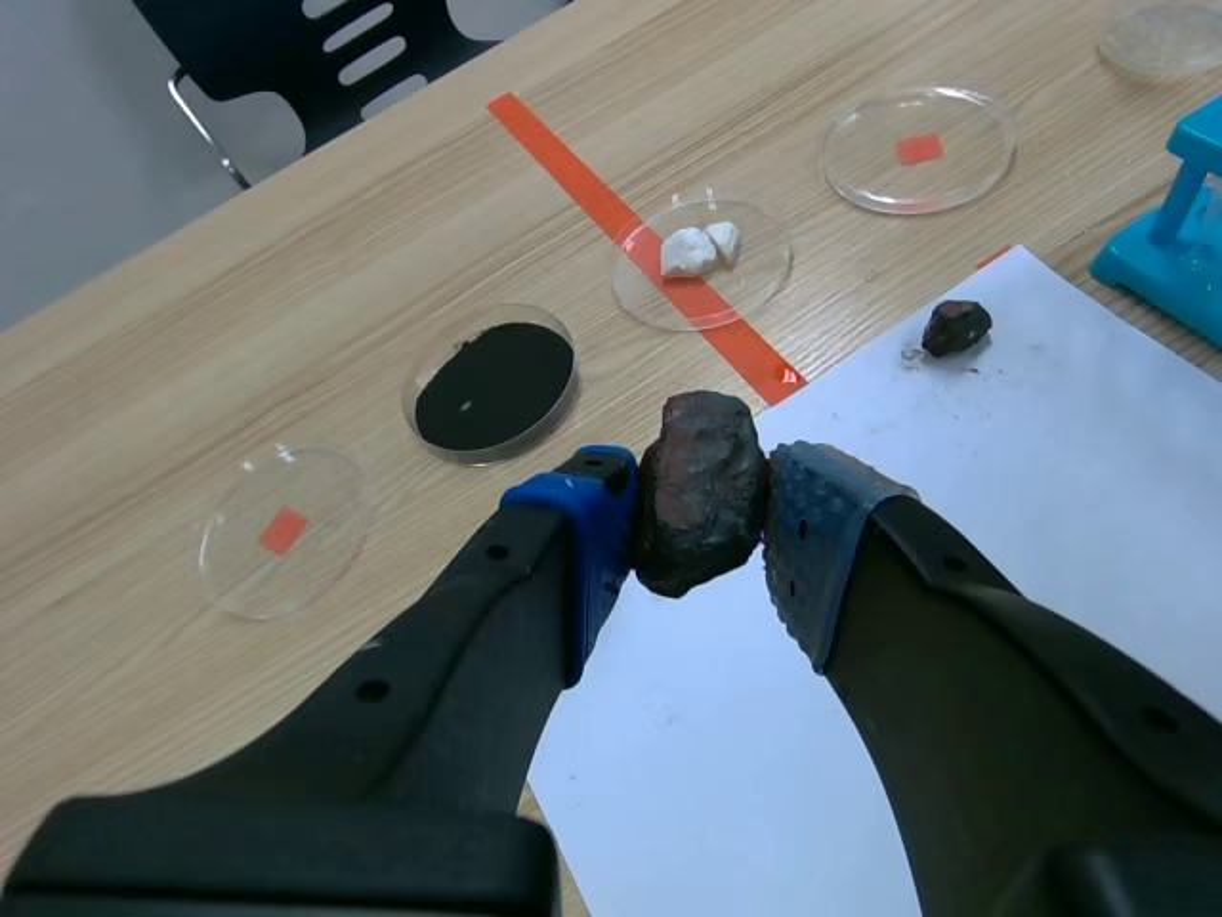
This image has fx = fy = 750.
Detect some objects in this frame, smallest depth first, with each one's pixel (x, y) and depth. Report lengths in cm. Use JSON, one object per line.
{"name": "white paper sheet", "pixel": [697, 763], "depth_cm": 25.8}
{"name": "blue plastic stand", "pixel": [1165, 256], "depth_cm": 29.9}
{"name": "orange tape strip", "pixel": [774, 379], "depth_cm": 33.2}
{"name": "orange tape strip", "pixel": [285, 530], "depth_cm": 35.3}
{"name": "petri dish", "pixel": [293, 520], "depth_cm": 35.5}
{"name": "petri dish", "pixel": [726, 297], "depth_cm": 36.3}
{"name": "black powder", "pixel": [501, 383], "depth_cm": 36.6}
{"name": "petri dish", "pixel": [495, 384], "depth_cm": 36.6}
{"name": "white rock", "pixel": [726, 237], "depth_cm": 36.7}
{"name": "white rock", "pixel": [686, 253], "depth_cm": 36.8}
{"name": "petri dish", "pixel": [930, 149], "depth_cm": 38.2}
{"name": "orange tape strip", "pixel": [923, 148], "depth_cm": 38.4}
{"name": "black chair", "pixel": [230, 48], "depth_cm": 91.3}

